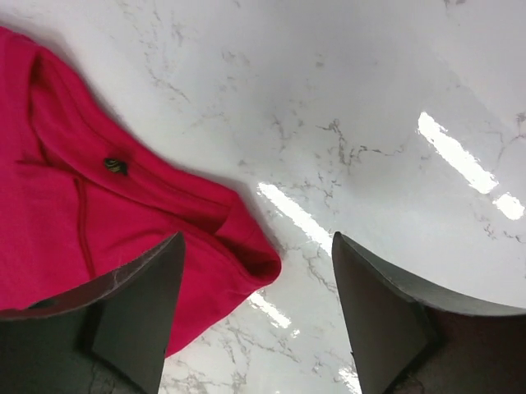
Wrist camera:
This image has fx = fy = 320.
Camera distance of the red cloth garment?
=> Maybe 22 centimeters.
